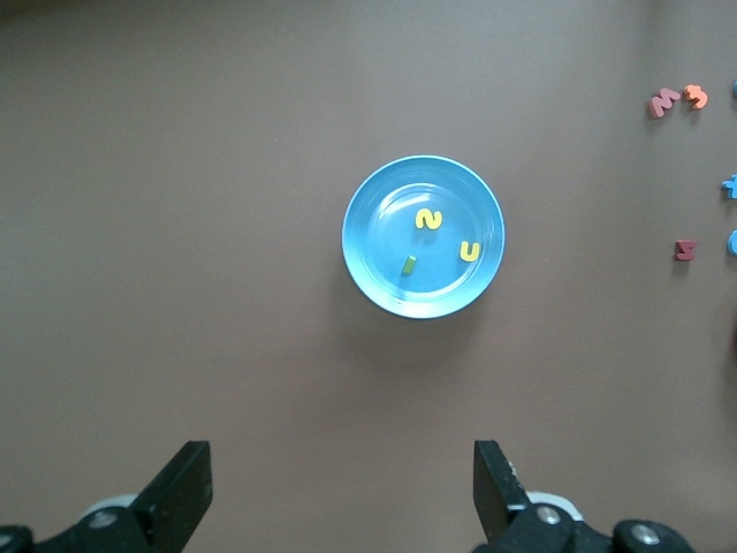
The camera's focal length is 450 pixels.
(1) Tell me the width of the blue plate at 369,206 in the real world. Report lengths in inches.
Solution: It's about 7.7 in across.
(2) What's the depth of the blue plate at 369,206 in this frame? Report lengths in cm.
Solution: The depth is 54.6 cm.
